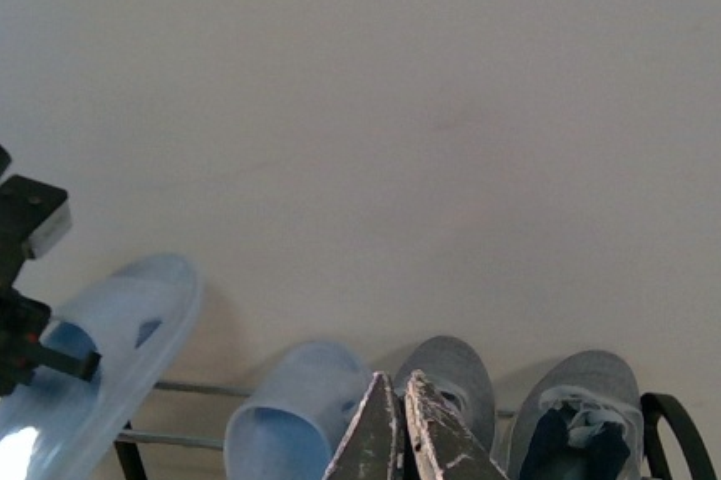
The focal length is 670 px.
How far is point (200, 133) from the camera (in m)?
0.506
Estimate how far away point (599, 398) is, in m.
0.461
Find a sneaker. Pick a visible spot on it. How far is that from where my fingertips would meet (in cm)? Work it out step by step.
Where the fingertips would meet: at (400, 393), depth ~ 10.0 cm
Sneaker: at (572, 465), depth ~ 44.6 cm
Forward = object depth - fingertip depth = 44.6 - 10.0 = 34.6 cm
Right of the fingertips ~ 14.3 cm
Down from the fingertips ~ 12.7 cm
Straight-line distance = sqrt(forward**2 + right**2 + down**2) = sqrt(34.6**2 + 14.3**2 + 12.7**2) = 39.5 cm
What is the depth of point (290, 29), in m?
0.454
